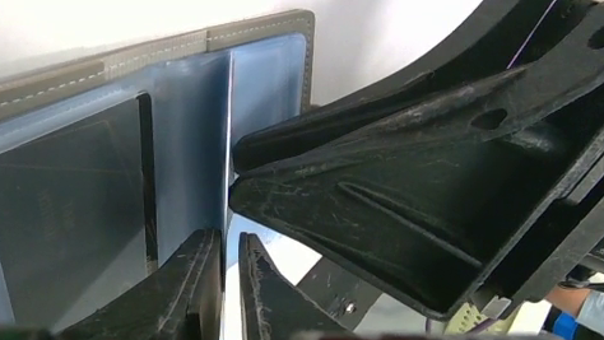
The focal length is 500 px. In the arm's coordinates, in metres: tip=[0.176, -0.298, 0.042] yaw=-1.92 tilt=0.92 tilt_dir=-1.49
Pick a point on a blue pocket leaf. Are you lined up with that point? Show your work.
Blue pocket leaf: at (189, 127)
Going straight down, the gripper lands at: (166, 203)
Gap right in the picture ≈ 0.013 m
Gap up in the picture ≈ 0.023 m
Picture right, in the arm's axes = (cos(yaw), sin(yaw)) = (cos(-1.92), sin(-1.92)) = (-0.342, -0.940)
Picture up, in the arm's axes = (-sin(yaw), cos(yaw)) = (0.940, -0.342)
Move = gap right × picture right + gap up × picture up = 0.013 × (-0.342, -0.940) + 0.023 × (0.940, -0.342) = (0.017, -0.020) m
New position = tip + move = (0.176, -0.298) + (0.017, -0.020) = (0.193, -0.318) m
Distance to move = √(0.017² + (-0.020)²) = 0.026 m
Lined up (within 0.02 m)? 0.026 ≥ 0.02, so no
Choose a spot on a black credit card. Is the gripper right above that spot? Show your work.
Black credit card: at (66, 192)
Going straight down, the gripper lands at: (166, 203)
Gap right in the picture ≈ -0.033 m
Gap up in the picture ≈ 0.020 m
Picture right, in the arm's axes = (cos(yaw), sin(yaw)) = (cos(-1.92), sin(-1.92)) = (-0.342, -0.940)
Picture up, in the arm's axes = (-sin(yaw), cos(yaw)) = (0.940, -0.342)
Move = gap right × picture right + gap up × picture up = -0.033 × (-0.342, -0.940) + 0.020 × (0.940, -0.342) = (0.030, 0.024) m
New position = tip + move = (0.176, -0.298) + (0.030, 0.024) = (0.206, -0.274) m
Distance to move = √(0.030² + 0.024²) = 0.038 m
Lined up (within 0.02 m)? 0.038 ≥ 0.02, so no
